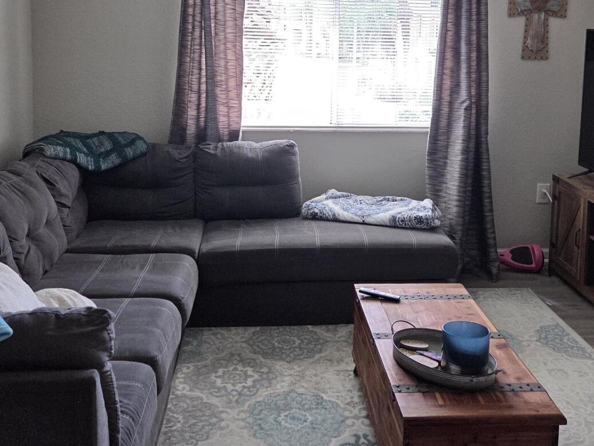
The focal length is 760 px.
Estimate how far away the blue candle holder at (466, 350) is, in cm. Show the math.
Edge pixels: (467, 321), (467, 373)
Physical size ≈ 17.7 cm
Apparent size = 373 - 321 = 52 px
Depth = focal length · physical size / apparent size = 760 · 17.7 / 52 = 258.7 cm
